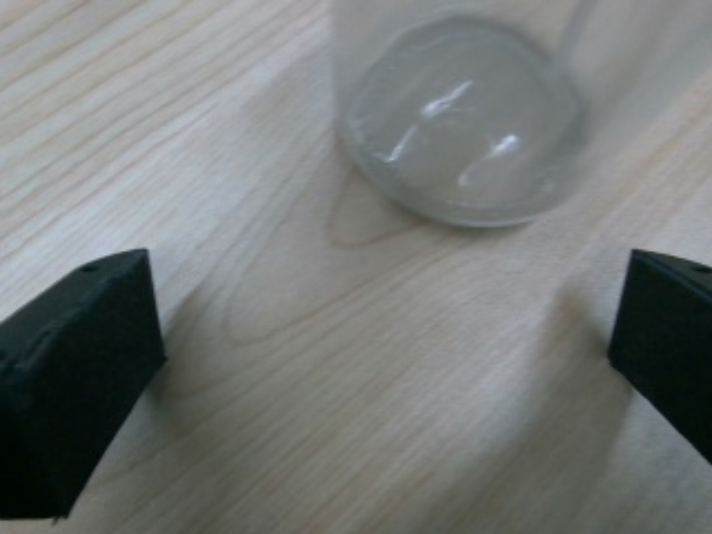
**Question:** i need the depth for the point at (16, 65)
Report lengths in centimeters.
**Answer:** 11.4 cm from the camera.

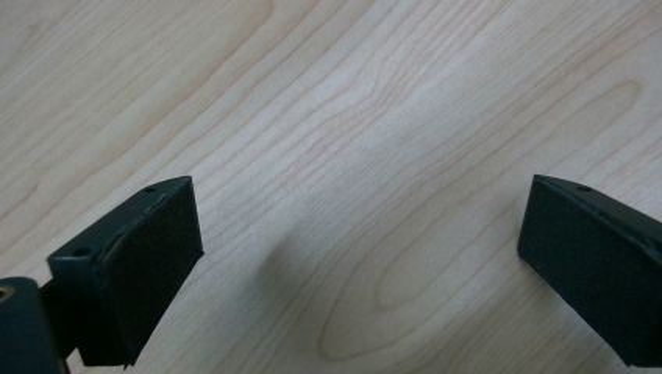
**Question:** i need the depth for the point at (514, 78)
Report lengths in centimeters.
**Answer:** 11.2 cm from the camera.

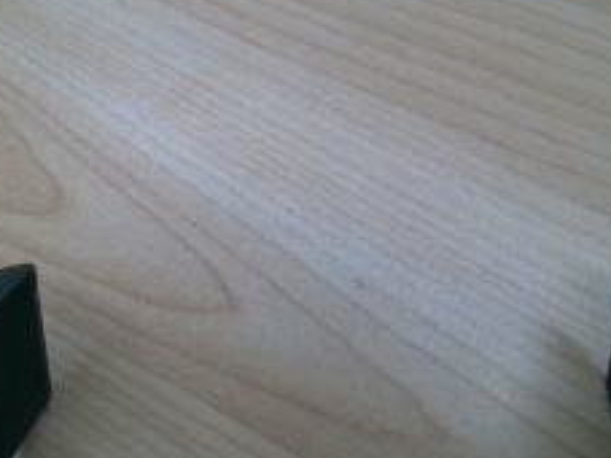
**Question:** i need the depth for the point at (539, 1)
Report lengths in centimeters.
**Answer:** 16.4 cm from the camera.

